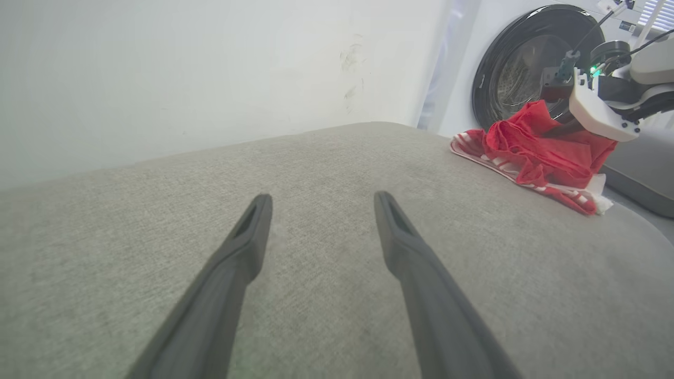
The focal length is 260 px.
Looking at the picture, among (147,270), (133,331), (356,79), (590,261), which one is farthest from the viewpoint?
(356,79)

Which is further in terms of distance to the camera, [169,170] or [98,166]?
[98,166]

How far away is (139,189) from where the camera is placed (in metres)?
0.218

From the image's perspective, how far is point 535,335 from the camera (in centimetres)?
14.1

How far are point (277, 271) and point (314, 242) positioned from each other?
3.6 cm

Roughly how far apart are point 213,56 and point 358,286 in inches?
17.97

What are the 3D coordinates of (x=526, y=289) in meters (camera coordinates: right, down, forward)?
(0.129, 0.075, 0.172)

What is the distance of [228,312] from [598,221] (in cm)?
39.2

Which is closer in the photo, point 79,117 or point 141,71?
point 79,117

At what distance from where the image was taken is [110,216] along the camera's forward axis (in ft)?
0.594

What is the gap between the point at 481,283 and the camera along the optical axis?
17.2cm

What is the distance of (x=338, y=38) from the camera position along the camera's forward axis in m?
0.632

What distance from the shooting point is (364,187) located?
268 millimetres

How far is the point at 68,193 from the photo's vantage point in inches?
8.04

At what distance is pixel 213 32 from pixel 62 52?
205mm

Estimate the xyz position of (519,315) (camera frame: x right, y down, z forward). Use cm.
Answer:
(11.1, 8.3, 15.2)

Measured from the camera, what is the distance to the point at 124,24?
338 mm
